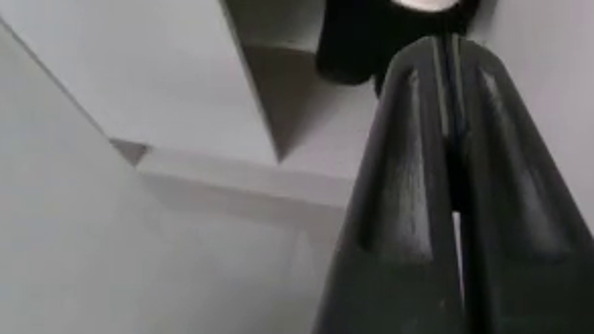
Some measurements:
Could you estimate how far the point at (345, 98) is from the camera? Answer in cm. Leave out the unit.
95.6
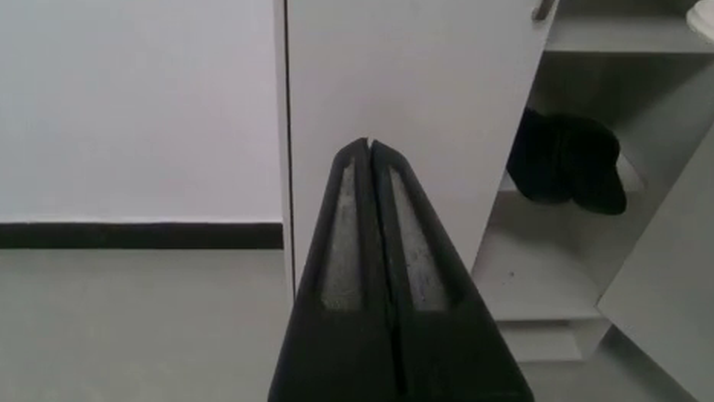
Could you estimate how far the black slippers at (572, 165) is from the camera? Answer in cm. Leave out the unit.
68.3
